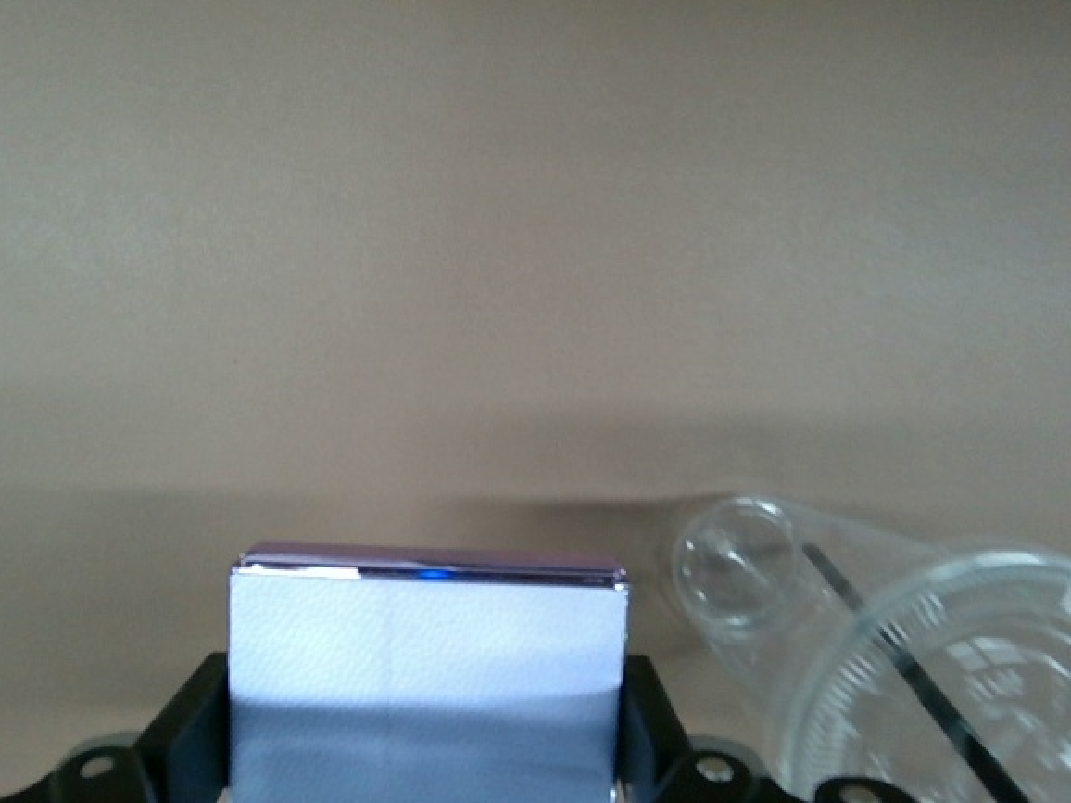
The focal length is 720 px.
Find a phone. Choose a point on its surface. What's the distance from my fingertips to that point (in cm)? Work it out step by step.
Where the fingertips would meet: at (435, 681), depth ≈ 16.4 cm
Phone: at (427, 694), depth ≈ 13.2 cm
Ahead = object depth - fingertip depth = 13.2 - 16.4 = -3.2 cm
Right of the fingertips ≈ 0.1 cm
Down from the fingertips ≈ -0.9 cm
Distance = √(ahead² + right² + down²) = √((-3.2)² + 0.1² + (-0.9)²) = 3.3 cm
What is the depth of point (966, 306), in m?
0.298
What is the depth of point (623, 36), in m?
0.274
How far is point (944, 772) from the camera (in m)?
0.166
